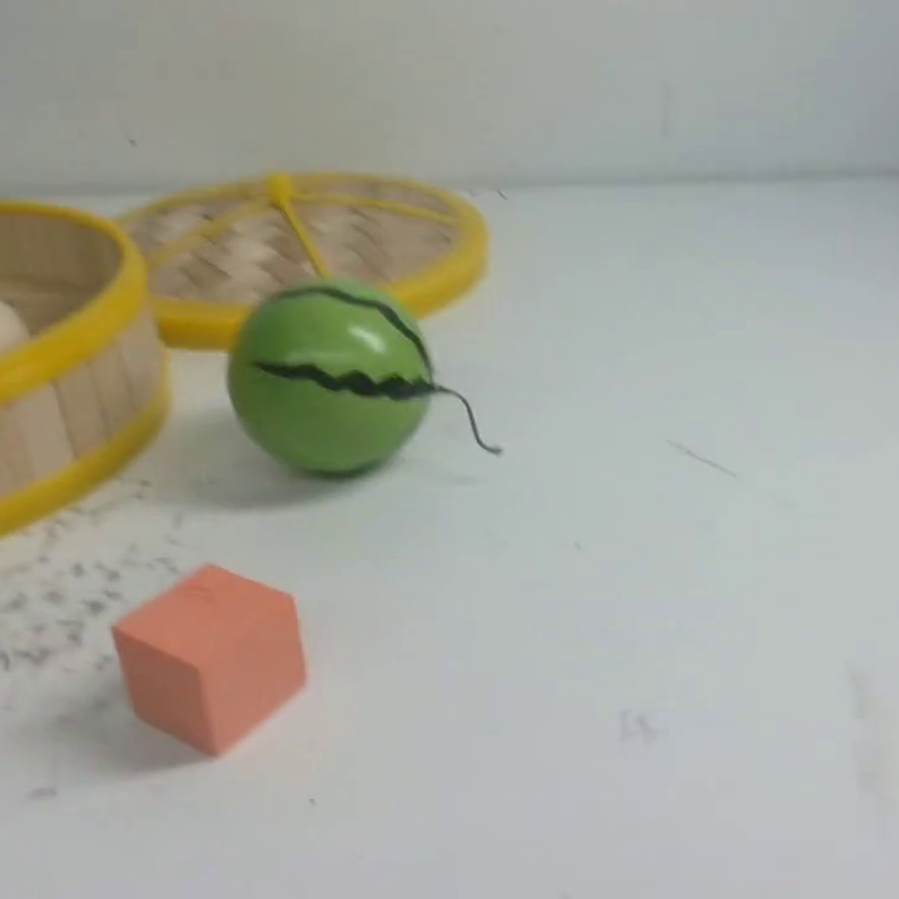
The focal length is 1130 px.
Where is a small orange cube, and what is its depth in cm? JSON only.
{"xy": [210, 641], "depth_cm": 30.9}
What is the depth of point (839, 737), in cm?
32.1
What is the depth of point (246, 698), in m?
0.320
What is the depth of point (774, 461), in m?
0.446
